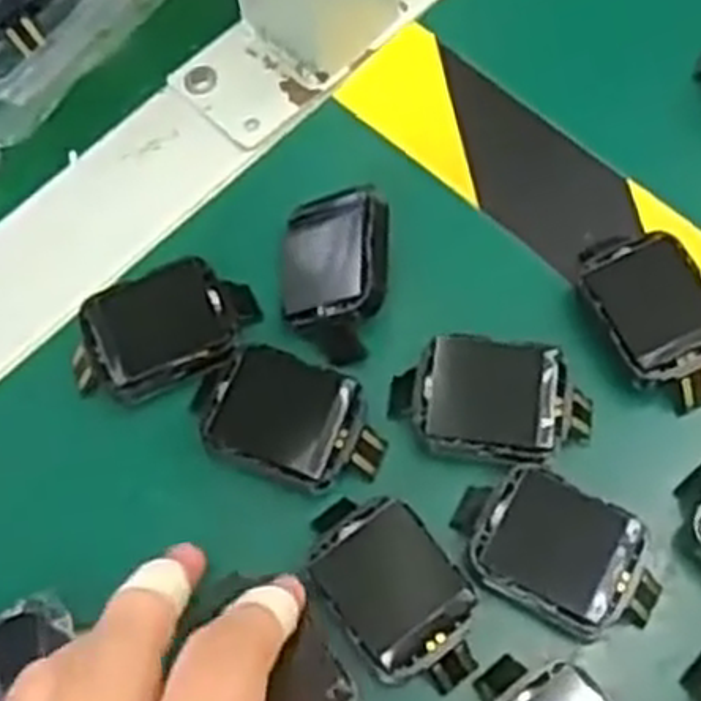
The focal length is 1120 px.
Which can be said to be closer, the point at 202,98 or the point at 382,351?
the point at 382,351

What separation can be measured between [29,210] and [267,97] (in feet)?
0.27

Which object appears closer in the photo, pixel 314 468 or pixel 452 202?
pixel 314 468

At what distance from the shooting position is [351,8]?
0.34 metres

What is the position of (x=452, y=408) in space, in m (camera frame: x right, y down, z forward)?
(0.027, 0.015, 0.299)

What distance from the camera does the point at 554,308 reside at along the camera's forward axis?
0.33 metres

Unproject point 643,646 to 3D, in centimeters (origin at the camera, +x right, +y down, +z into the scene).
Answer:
(7.4, 7.5, 28.7)

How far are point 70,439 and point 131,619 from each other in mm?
79

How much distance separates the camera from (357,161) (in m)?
0.35

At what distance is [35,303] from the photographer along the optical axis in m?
0.33

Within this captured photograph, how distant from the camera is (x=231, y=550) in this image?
0.993 ft

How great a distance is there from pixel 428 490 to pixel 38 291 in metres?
0.13

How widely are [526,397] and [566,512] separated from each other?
3.2 cm

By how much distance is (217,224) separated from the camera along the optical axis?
0.34 metres

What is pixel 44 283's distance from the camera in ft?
1.09

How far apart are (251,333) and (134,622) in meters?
0.10

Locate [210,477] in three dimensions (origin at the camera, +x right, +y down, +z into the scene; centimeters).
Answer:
(-3.8, 3.5, 31.0)

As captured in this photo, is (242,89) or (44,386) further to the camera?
(242,89)

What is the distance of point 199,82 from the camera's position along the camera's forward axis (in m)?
0.36

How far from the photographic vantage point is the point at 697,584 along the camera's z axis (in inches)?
11.53
